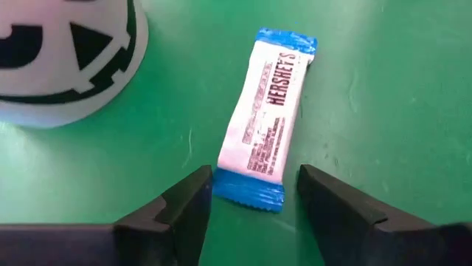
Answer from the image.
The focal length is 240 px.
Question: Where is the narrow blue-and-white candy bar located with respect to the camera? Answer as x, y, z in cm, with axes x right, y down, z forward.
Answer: (1.3, -0.7, 10.9)

